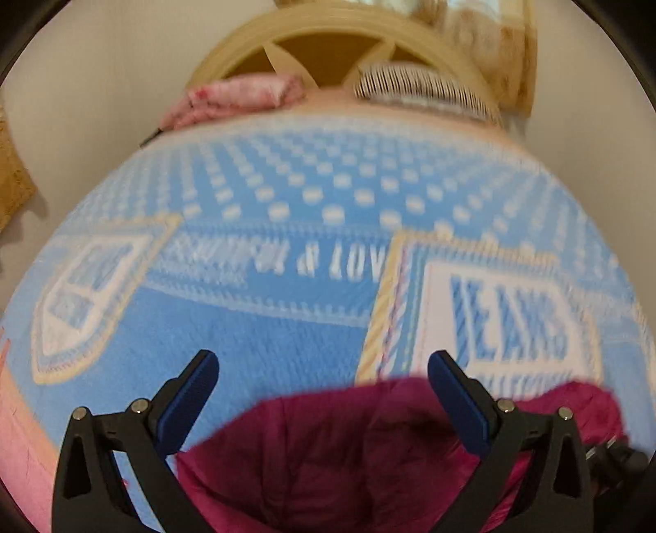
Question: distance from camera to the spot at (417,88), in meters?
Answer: Roughly 0.757 m.

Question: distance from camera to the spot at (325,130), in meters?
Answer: Roughly 0.559 m.

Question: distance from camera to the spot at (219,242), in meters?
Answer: Roughly 0.297 m.

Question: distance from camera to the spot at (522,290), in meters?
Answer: Roughly 0.232 m.

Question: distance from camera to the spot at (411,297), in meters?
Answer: Roughly 0.236 m.

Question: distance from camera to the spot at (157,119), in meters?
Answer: Roughly 1.193 m.

